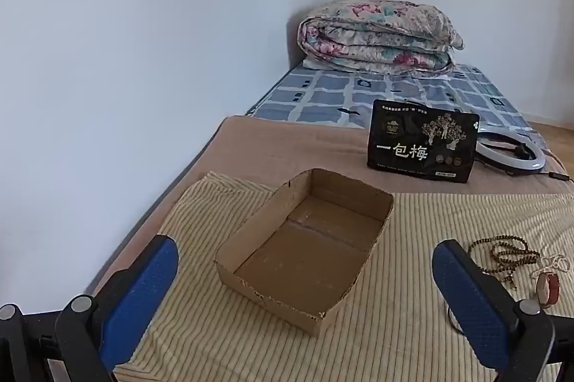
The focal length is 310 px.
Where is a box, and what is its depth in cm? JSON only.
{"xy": [296, 257], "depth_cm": 44.7}
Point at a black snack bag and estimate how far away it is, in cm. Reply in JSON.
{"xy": [413, 138], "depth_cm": 61.9}
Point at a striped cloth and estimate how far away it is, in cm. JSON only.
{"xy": [213, 358], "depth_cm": 30.2}
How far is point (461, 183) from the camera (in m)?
0.607
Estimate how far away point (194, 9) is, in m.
0.607
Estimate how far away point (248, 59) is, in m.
0.941
